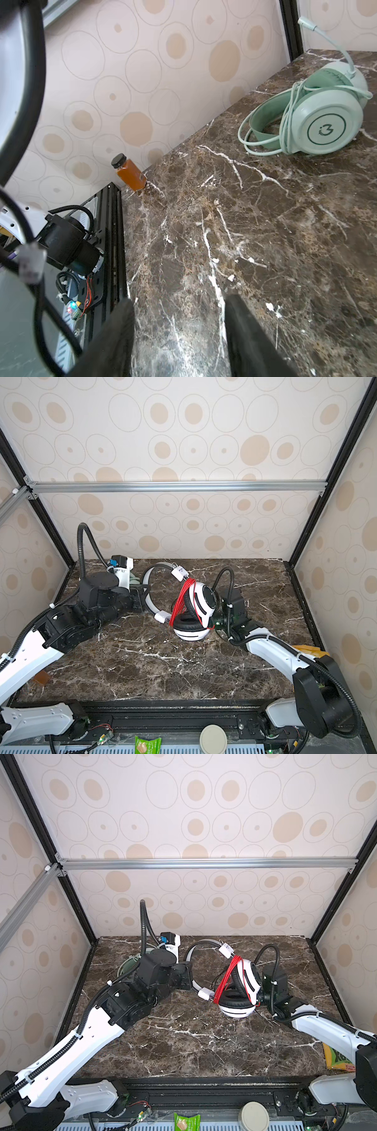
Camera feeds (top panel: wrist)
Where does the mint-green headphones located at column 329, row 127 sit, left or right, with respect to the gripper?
right

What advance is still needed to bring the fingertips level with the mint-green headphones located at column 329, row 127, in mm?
271

